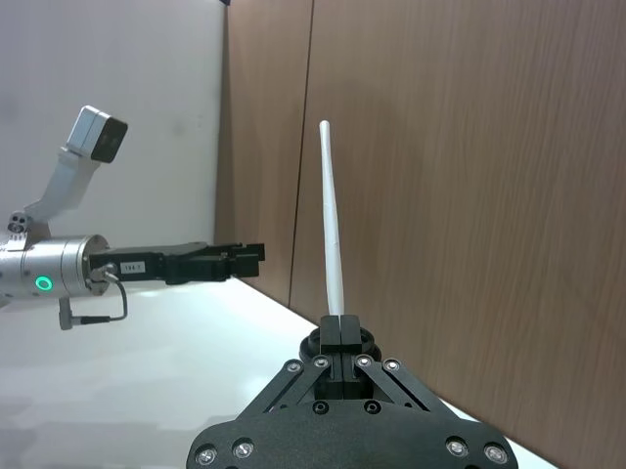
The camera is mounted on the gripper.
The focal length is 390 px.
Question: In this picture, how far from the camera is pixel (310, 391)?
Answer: 12.2cm

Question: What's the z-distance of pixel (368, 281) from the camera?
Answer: 60.8cm

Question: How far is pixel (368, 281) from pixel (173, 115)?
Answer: 62.2cm

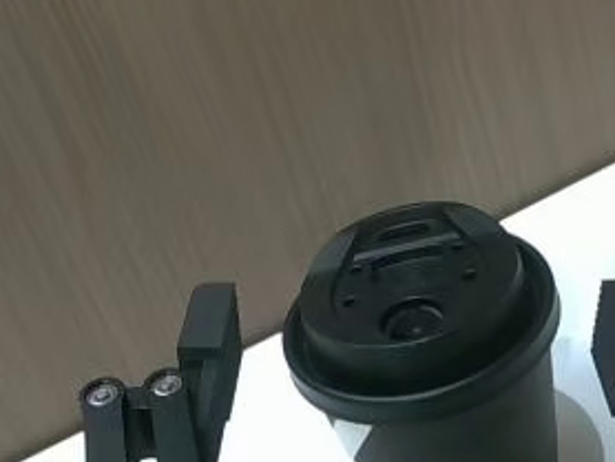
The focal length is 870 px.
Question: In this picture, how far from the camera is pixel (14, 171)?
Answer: 38.8cm

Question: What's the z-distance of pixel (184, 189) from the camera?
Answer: 41.8cm

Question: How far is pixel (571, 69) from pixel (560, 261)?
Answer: 11.2cm

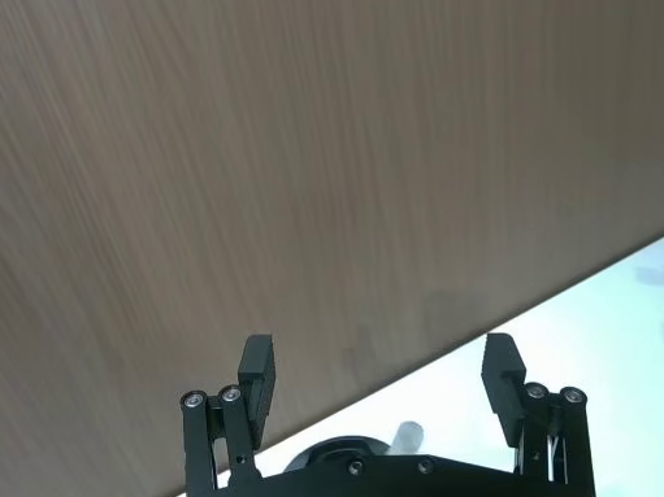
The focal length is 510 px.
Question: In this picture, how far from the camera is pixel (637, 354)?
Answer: 42.7cm

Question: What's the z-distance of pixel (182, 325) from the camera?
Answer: 35.1cm

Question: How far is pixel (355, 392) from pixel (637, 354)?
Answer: 24.7cm

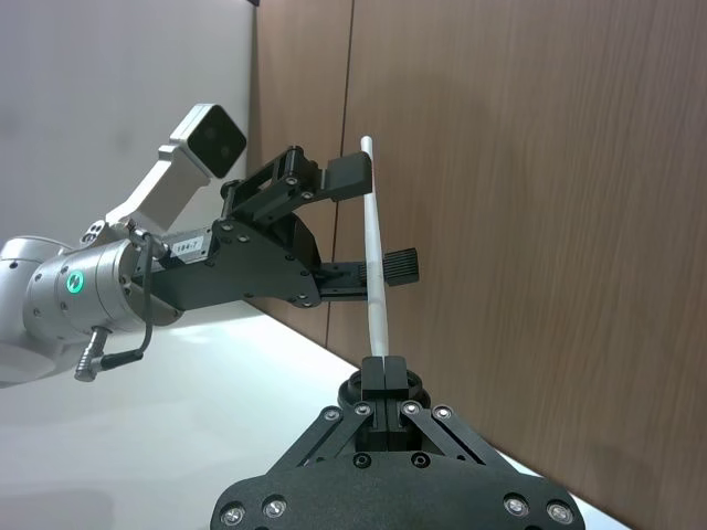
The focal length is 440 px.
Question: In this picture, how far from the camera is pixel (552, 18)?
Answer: 43.7cm

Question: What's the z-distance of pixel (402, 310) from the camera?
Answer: 62.8cm

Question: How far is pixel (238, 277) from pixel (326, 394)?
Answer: 41.7cm

